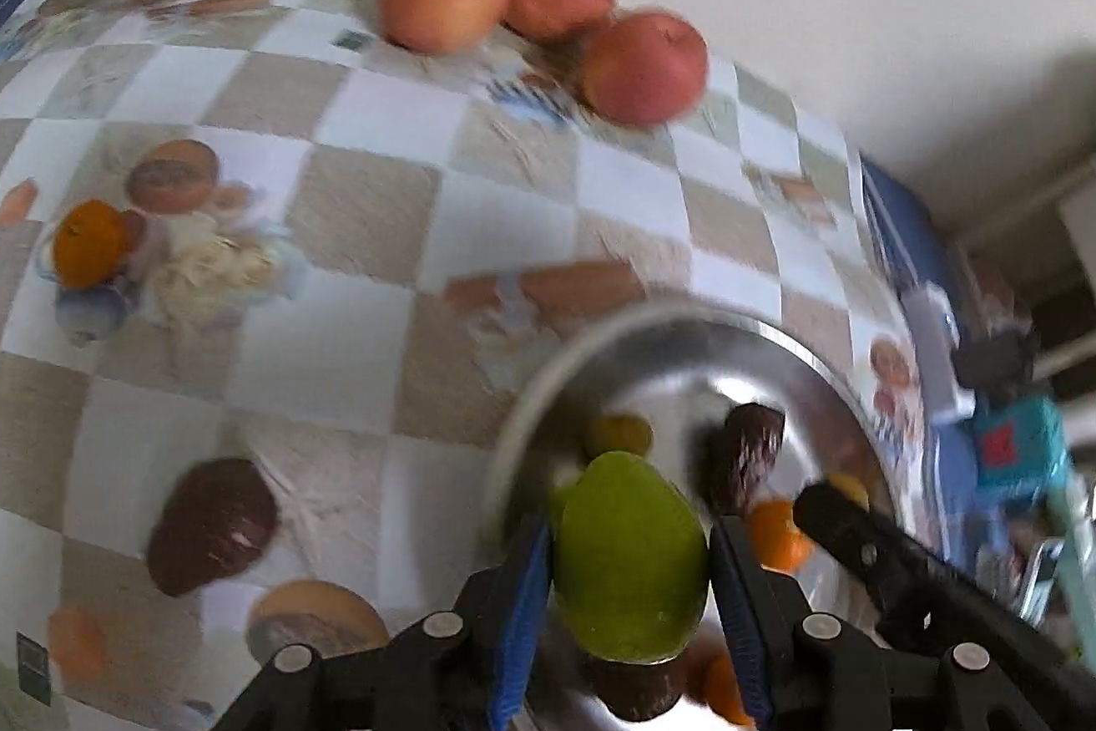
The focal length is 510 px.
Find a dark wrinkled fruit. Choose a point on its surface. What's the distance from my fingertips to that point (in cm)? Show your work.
Where the fingertips would meet: at (623, 526), depth ≈ 13.1 cm
Dark wrinkled fruit: at (743, 455), depth ≈ 22.8 cm
Forward = object depth - fingertip depth = 22.8 - 13.1 = 9.7 cm
Right of the fingertips ≈ 5.4 cm
Down from the fingertips ≈ -0.6 cm
Straight-line distance = sqrt(forward^2 + right^2 + down^2) = sqrt(9.7^2 + 5.4^2 + (-0.6)^2) = 11.1 cm
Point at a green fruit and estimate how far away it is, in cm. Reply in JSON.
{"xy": [632, 554], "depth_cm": 10.4}
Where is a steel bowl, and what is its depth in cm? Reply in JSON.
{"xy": [679, 365], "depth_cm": 24.1}
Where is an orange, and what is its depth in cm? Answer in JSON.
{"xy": [780, 545], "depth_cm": 21.6}
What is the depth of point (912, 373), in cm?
35.8
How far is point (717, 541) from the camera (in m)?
0.106
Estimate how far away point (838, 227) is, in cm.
39.5
